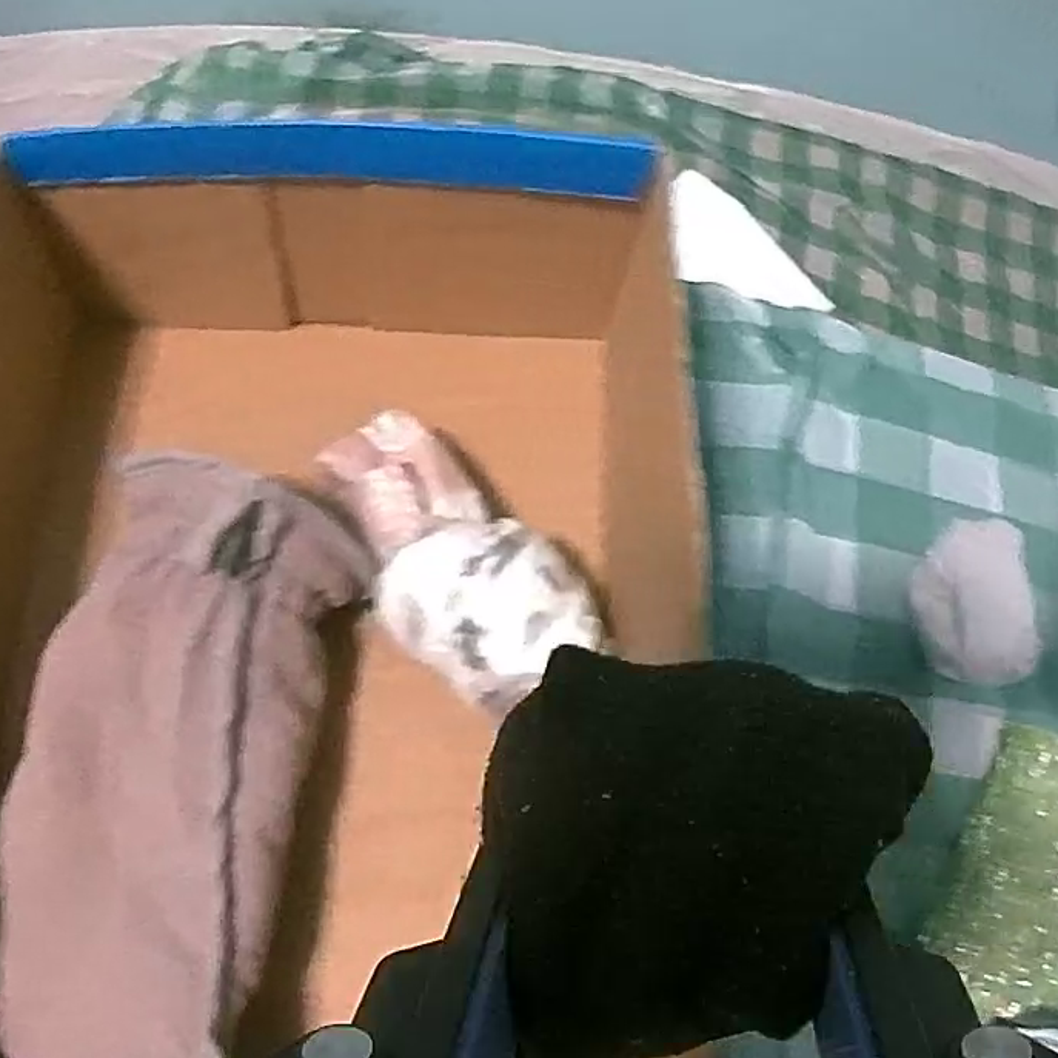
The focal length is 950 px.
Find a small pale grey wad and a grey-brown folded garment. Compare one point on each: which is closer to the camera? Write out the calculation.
Small pale grey wad: at (977, 607), depth ≈ 33.5 cm
Grey-brown folded garment: at (157, 761), depth ≈ 24.7 cm
Depths: 24.7 < 33.5
Closer: grey-brown folded garment
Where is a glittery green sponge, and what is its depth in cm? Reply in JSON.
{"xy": [1035, 877], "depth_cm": 33.3}
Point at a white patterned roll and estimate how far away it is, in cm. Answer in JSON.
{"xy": [481, 599], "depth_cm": 27.6}
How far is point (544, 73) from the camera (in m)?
0.801
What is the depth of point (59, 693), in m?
0.243
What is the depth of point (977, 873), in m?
0.332
